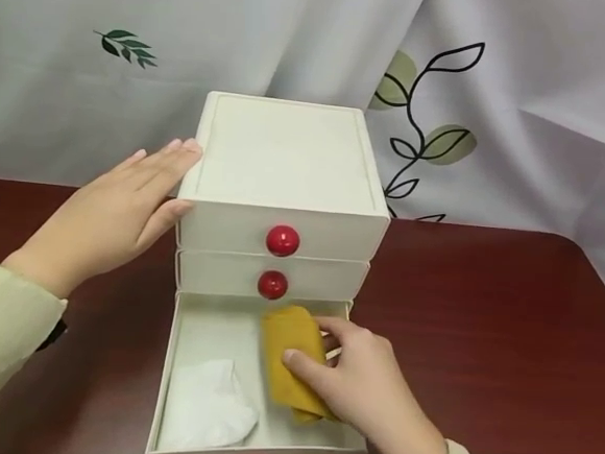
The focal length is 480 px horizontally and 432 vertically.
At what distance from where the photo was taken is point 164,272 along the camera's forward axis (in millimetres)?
553

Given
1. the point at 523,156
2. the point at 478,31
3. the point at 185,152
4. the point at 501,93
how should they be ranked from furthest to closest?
the point at 523,156, the point at 501,93, the point at 478,31, the point at 185,152

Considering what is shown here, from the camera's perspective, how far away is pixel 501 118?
614 millimetres

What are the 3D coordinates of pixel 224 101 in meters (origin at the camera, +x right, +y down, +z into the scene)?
(-0.087, -0.155, 0.524)

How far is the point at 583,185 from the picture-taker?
64.8 centimetres

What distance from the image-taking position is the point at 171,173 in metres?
0.425

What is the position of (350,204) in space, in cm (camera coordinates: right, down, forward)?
(4.4, -2.3, 43.7)

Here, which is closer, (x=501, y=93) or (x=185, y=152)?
(x=185, y=152)

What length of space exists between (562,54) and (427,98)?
0.544 ft

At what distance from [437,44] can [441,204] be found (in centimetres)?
28.4

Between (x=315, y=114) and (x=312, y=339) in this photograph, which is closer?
(x=312, y=339)

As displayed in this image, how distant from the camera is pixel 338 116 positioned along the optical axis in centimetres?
54.0

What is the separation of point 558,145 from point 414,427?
44.6 cm

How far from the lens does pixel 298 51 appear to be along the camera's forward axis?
1.722 feet

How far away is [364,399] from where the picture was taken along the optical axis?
386 millimetres

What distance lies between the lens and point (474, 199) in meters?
0.731

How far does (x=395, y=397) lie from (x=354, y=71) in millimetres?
382

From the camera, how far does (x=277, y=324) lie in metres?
0.468

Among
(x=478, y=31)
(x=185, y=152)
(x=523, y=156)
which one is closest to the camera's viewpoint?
(x=185, y=152)

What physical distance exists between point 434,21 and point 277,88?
0.205 meters

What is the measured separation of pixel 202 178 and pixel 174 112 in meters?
0.212

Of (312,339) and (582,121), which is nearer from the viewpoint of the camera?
(312,339)

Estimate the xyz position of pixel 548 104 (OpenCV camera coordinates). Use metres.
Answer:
(0.307, -0.169, 0.573)
